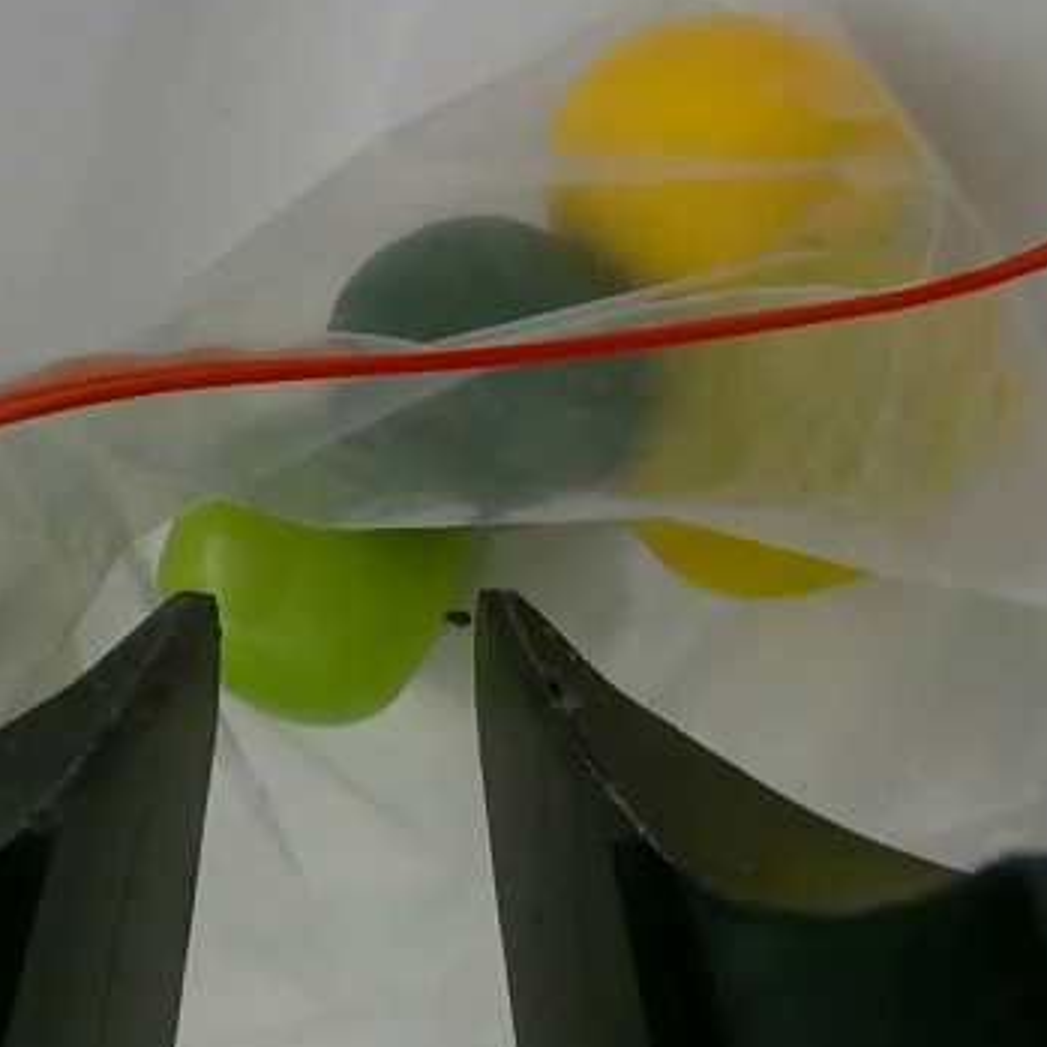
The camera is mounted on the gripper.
1. How broad is the yellow fruit at (x=706, y=97) in m?
0.069
2. Depth estimate for the yellow fruit at (x=706, y=97), please. Report lengths in m.
0.244
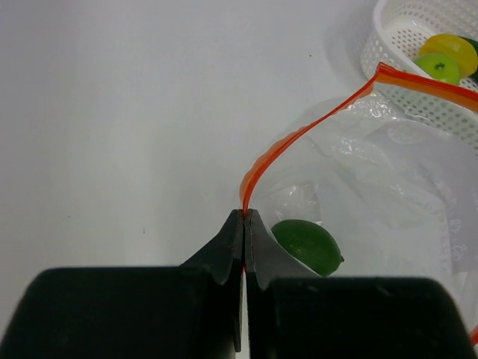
3. Depth estimate for the yellow fruit at (x=447, y=44), please. Report lengths in m.
0.456
